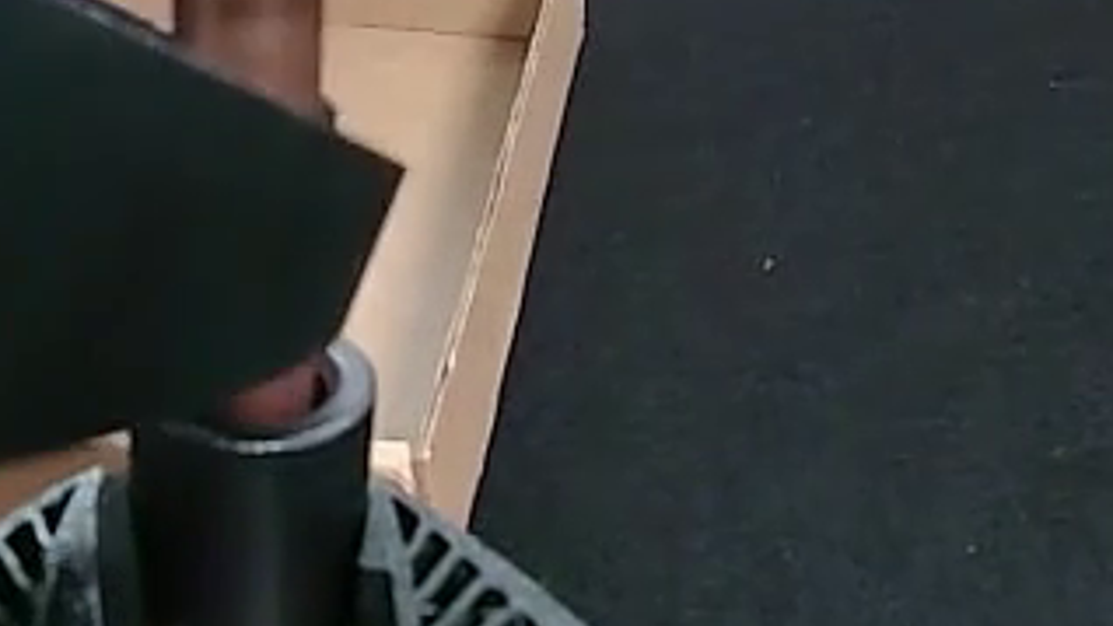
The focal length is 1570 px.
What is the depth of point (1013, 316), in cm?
29.5
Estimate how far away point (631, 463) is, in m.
0.29
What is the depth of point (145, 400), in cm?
10.1
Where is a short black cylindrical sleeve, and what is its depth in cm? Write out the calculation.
Pixel: (253, 617)
Edge pixels: (140, 575), (357, 568)
Apparent size = √((357 - 140)² + (575 - 568)²) = 217 px
Actual size ≈ 1.8 cm
Depth = focal length · actual size / apparent size = 1570 · 1.8 / 217 = 13.0 cm
